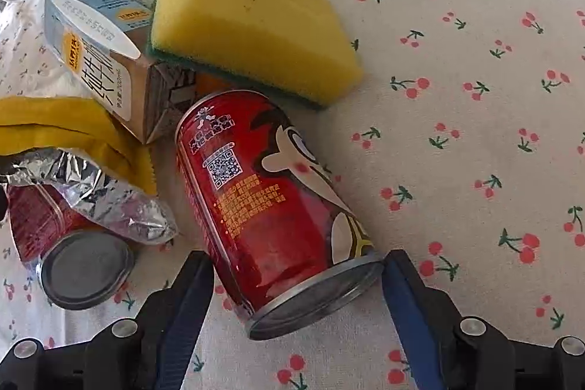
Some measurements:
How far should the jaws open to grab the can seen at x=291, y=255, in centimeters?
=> 4.7 cm.
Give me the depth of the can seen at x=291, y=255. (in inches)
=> 4.1 in.
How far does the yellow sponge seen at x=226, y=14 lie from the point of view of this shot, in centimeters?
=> 12.1 cm.
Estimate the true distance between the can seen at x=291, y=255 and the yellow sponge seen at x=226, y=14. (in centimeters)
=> 8.6 cm.
